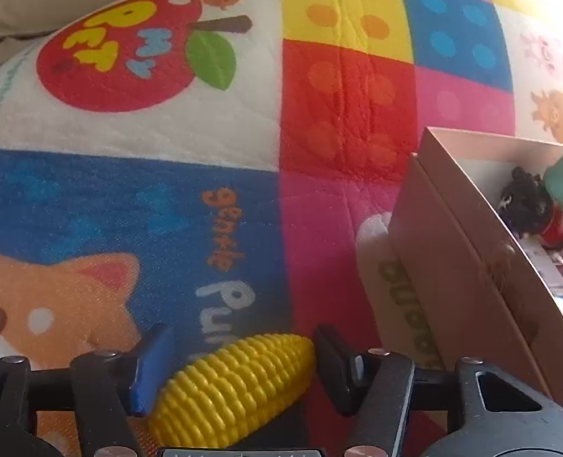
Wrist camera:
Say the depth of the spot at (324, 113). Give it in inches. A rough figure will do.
10 inches.
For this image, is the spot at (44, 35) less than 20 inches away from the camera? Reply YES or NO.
NO.
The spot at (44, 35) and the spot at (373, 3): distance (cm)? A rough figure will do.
81 centimetres.
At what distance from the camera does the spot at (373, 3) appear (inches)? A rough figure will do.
11 inches.
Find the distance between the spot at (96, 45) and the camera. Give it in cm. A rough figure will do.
24 centimetres.
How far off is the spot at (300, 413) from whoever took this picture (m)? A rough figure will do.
0.15 metres.
